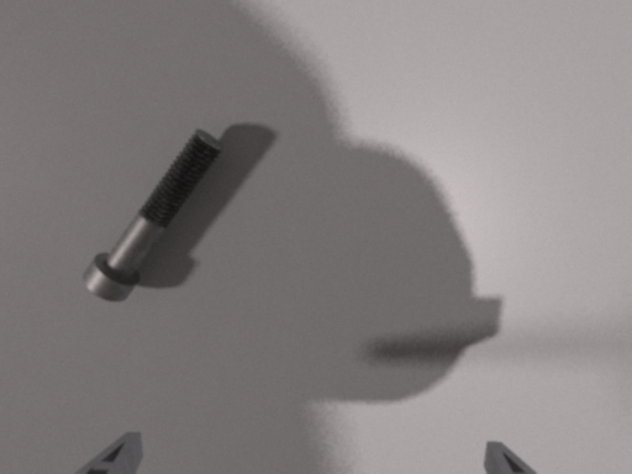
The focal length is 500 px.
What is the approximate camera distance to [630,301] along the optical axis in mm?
132

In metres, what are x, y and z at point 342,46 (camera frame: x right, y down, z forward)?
(0.006, -0.045, 0.118)

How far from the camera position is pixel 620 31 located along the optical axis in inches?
4.49

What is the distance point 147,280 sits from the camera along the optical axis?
0.137 metres

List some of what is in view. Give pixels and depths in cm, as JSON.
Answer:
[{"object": "bolt", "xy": [151, 221], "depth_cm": 12.2}]

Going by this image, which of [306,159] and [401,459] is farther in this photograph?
[401,459]

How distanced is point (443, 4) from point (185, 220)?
0.081 meters

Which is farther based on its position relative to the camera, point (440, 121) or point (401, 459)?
point (401, 459)

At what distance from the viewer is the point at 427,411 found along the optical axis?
144 mm

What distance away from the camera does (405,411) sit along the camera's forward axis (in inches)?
5.67

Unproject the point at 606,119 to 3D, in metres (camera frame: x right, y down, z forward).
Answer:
(0.069, -0.028, 0.119)

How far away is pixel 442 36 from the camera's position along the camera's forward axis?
0.116 metres

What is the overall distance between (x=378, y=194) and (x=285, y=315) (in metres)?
0.041

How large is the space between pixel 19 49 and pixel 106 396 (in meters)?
0.096

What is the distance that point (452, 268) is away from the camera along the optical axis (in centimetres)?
13.1

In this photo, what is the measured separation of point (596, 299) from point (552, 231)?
23 mm

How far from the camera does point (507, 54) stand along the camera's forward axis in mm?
117
